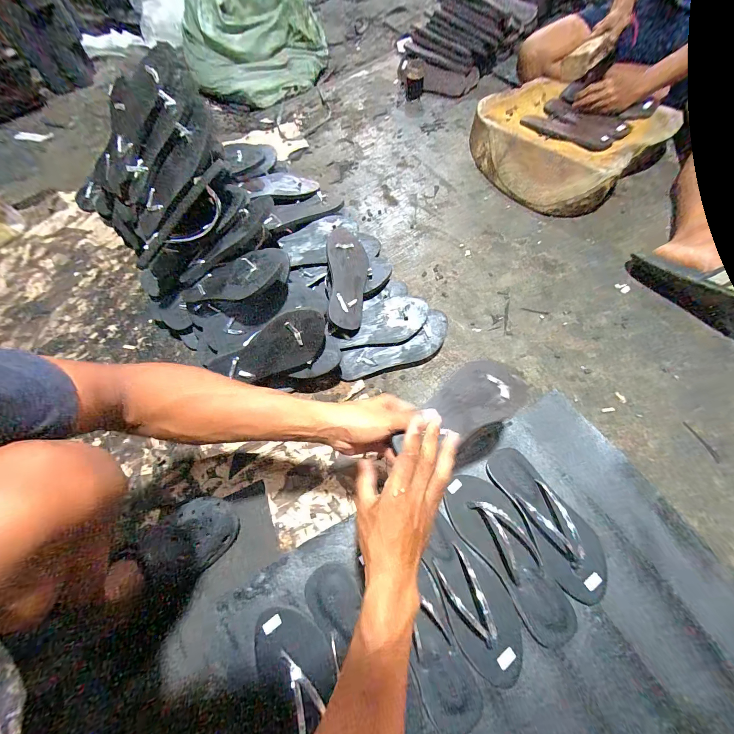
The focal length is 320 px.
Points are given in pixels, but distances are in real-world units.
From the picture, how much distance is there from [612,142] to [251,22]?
1.29 metres

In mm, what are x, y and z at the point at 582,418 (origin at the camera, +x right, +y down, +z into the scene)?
(406, 97, 597)

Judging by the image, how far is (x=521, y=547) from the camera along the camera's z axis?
49.0 cm

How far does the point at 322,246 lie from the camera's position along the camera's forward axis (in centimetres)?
71.2

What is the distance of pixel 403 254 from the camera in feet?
2.67

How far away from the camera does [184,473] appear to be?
0.60 metres

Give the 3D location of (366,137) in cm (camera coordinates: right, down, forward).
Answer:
(-0.3, -75.7, 104.4)

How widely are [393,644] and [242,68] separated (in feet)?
5.63

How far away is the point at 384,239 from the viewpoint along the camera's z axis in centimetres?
84.3

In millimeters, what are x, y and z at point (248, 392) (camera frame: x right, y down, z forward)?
(-137, 29, 367)

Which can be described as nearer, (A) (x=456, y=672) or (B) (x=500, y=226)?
(A) (x=456, y=672)

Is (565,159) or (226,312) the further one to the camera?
(565,159)

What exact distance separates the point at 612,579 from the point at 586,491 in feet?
0.41

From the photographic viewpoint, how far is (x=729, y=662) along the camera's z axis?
434 millimetres

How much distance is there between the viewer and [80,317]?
30.06 inches

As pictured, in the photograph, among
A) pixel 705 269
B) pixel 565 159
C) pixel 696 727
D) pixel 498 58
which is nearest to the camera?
pixel 696 727

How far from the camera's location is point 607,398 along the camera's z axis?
2.003 ft

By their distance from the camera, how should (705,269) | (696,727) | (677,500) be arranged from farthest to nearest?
(705,269), (677,500), (696,727)

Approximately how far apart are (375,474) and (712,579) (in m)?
0.54

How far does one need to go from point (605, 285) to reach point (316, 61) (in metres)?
1.36

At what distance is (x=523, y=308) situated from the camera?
0.72m

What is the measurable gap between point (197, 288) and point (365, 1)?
192.5 centimetres

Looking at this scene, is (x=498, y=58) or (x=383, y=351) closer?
(x=383, y=351)
